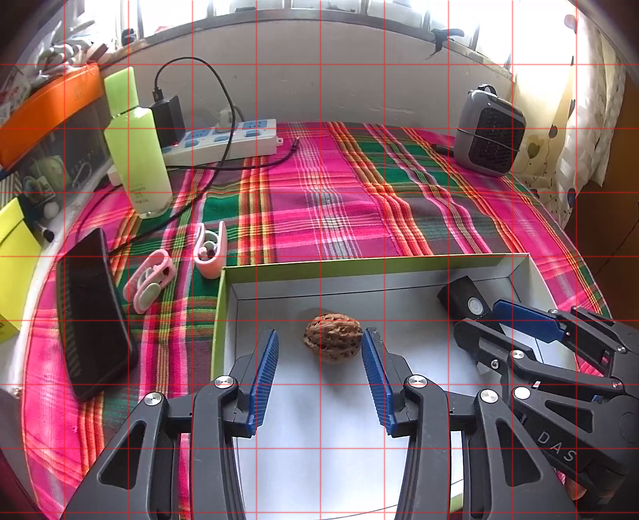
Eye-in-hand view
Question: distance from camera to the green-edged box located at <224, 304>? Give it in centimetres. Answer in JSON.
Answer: {"value_cm": 12.5}

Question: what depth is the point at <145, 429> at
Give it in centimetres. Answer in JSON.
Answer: {"value_cm": 4.9}

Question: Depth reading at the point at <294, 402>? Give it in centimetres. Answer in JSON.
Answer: {"value_cm": 12.2}

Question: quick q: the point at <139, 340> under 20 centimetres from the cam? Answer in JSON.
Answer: {"value": true}

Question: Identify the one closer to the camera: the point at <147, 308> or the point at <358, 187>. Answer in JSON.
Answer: {"value": "point at <147, 308>"}

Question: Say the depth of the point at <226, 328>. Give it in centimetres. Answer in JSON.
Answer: {"value_cm": 12.4}

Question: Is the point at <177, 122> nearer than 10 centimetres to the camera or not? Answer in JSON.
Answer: {"value": false}

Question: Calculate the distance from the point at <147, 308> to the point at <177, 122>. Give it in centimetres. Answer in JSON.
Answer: {"value_cm": 25.4}

